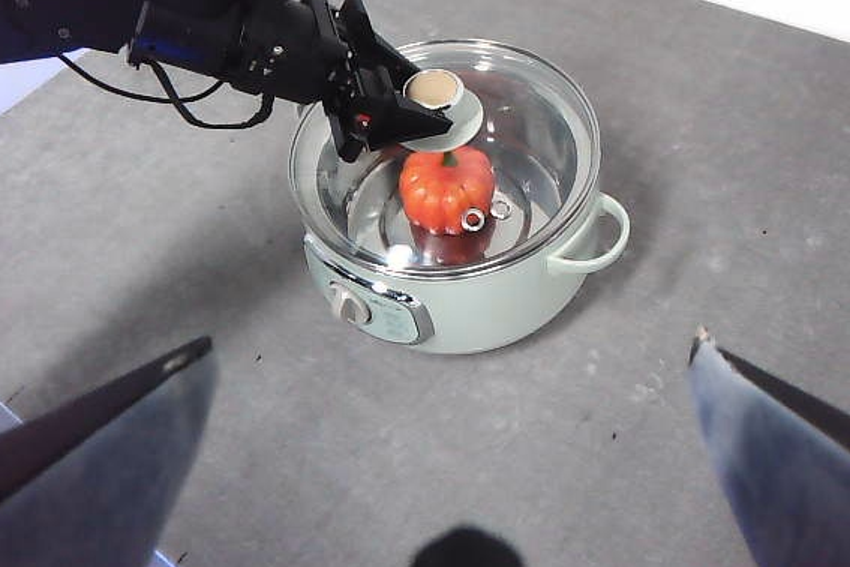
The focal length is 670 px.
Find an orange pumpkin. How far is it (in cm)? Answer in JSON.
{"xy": [441, 185], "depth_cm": 53.4}
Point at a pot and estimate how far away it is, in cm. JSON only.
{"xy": [429, 293], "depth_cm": 46.7}
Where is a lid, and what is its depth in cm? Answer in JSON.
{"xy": [538, 137], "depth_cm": 58.7}
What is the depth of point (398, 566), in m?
0.473
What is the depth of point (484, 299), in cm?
47.8
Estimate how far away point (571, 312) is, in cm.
58.0
